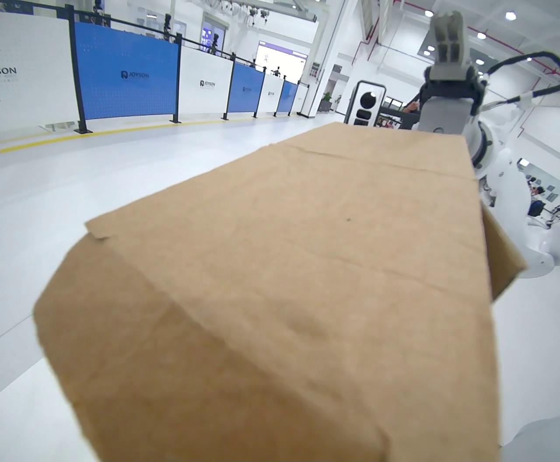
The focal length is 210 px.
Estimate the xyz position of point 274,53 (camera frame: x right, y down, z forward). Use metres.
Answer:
(0.067, -5.315, 5.835)

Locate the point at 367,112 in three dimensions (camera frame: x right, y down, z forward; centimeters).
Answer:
(11.0, -14.3, 23.6)

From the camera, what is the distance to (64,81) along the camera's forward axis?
187.9 centimetres

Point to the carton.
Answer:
[306,284]

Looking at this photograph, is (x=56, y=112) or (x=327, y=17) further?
(x=327, y=17)

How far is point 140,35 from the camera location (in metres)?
2.309

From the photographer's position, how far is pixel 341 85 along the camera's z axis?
634.4cm

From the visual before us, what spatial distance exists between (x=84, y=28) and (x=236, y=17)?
18.138 feet

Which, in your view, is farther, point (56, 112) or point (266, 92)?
point (266, 92)

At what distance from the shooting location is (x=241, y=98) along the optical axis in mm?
4576

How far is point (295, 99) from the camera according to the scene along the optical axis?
21.053 feet

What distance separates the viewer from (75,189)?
1558 millimetres

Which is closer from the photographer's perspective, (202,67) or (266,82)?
(202,67)

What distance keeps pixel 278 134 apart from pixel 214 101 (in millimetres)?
1495

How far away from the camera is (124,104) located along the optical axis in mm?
2581

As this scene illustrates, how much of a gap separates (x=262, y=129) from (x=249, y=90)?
0.957 m

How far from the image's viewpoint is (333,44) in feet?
17.239

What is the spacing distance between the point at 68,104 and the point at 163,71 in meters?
1.389
